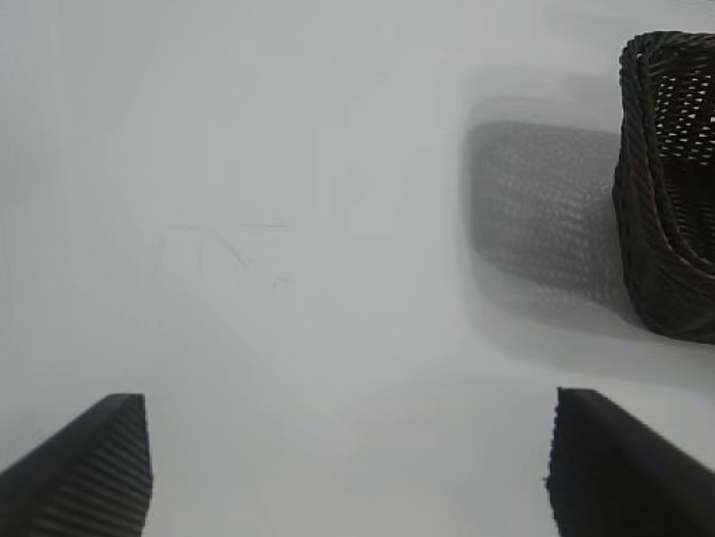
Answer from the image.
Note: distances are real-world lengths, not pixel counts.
| distance between the point at (698, 131) and the point at (509, 463) | 26.7 cm |
| depth reading for the point at (509, 291) | 44.3 cm |
| camera range to the point at (561, 313) | 43.5 cm |
| camera-to-point at (181, 424) distance | 36.9 cm |
| the point at (509, 463) z distance from camera | 37.3 cm |
| distance from camera to the point at (34, 162) | 47.8 cm |
| dist the point at (406, 10) to the point at (561, 313) | 32.3 cm |
| the point at (406, 10) z distance from camera | 62.7 cm |
